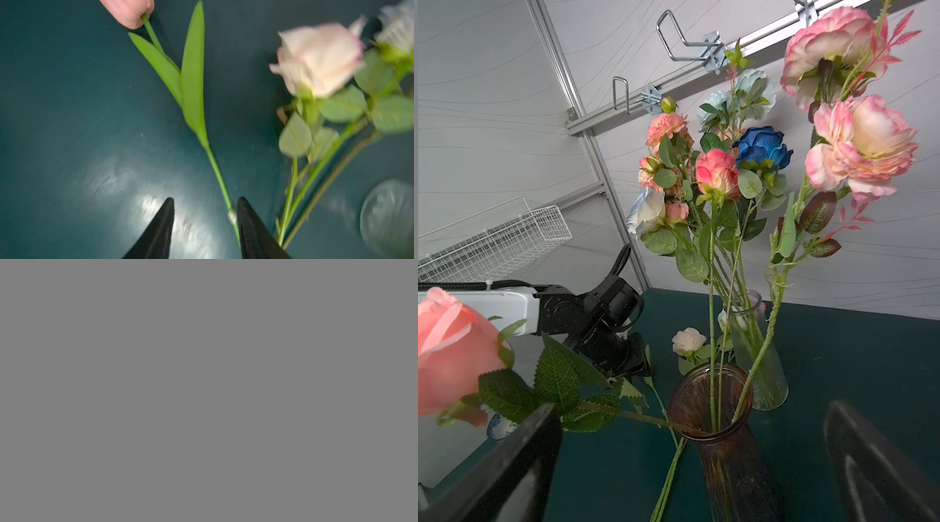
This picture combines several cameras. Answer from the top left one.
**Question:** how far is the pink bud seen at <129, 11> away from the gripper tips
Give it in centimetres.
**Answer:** The pink bud seen at <129, 11> is 14.5 cm away.

